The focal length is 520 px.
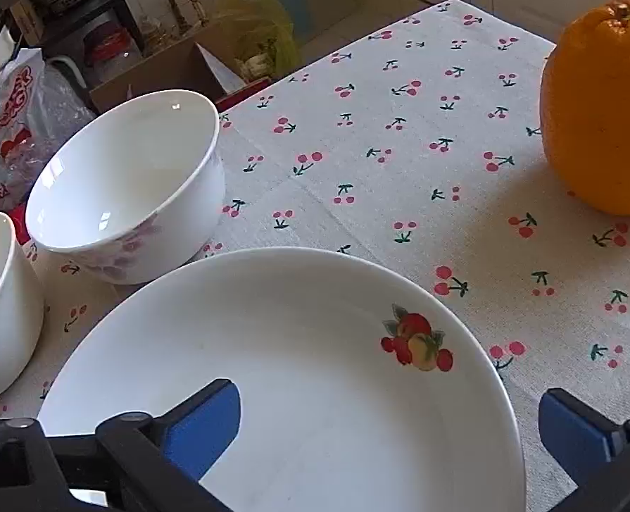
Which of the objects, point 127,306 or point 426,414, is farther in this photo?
point 127,306

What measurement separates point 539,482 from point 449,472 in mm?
32

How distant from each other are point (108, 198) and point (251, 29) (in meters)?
1.052

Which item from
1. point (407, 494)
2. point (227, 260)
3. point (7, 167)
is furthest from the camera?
point (7, 167)

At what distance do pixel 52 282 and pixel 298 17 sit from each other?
4.562 ft

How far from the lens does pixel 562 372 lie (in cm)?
17.3

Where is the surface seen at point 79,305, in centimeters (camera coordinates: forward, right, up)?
(26.6, -13.0, -2.6)

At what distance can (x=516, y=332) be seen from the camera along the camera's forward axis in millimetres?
189

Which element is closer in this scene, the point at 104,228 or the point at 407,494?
the point at 407,494

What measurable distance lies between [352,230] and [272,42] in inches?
42.08

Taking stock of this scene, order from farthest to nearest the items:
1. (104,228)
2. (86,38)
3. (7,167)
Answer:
1. (86,38)
2. (7,167)
3. (104,228)

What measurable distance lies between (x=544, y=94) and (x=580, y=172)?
37mm

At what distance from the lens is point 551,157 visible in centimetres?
21.0

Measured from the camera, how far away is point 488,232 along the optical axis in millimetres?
221

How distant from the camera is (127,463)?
7.6 centimetres

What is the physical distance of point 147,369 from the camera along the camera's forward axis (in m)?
0.210

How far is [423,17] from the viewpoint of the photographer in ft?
1.150

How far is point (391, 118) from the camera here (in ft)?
0.937

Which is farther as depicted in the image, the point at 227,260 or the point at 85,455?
the point at 227,260

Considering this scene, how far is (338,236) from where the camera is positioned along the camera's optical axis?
0.244 metres

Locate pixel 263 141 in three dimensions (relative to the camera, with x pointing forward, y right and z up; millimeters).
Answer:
(306, -31, 67)

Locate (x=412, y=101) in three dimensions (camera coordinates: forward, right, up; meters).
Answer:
(0.291, 0.055, 0.089)
